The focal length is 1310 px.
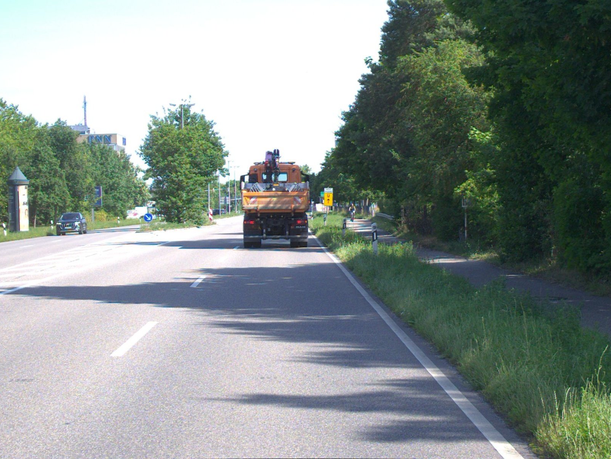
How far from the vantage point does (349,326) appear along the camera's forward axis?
655 inches

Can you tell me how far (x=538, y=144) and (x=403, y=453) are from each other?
23.8 meters

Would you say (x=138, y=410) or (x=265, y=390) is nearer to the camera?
(x=138, y=410)

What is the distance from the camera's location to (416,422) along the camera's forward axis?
30.2 ft

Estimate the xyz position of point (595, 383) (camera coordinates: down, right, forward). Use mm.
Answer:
(1032, 1955, 8829)

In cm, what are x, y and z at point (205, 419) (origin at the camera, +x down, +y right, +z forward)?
(134, -71, 936)

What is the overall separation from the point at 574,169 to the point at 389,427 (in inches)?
791

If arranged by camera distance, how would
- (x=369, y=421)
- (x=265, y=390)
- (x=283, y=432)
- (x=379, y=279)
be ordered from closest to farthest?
(x=283, y=432) → (x=369, y=421) → (x=265, y=390) → (x=379, y=279)

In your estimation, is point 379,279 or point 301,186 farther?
point 301,186

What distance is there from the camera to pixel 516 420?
9.19 m

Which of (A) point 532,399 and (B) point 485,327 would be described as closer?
(A) point 532,399

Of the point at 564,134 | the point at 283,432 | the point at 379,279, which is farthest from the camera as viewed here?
the point at 564,134

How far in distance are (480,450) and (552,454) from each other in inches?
18.9

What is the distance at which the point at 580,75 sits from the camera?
20.0m

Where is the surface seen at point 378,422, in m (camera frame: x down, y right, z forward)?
(1.35, 0.51, 9.24)

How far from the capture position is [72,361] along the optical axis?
1281 cm

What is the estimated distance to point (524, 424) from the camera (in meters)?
8.87

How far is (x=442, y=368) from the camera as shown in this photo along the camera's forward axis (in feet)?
39.7

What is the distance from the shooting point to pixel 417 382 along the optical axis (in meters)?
11.2

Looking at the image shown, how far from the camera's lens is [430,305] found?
1662 centimetres

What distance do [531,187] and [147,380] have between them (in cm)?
2124

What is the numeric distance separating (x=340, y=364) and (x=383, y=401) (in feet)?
7.78

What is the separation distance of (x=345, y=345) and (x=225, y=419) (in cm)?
504
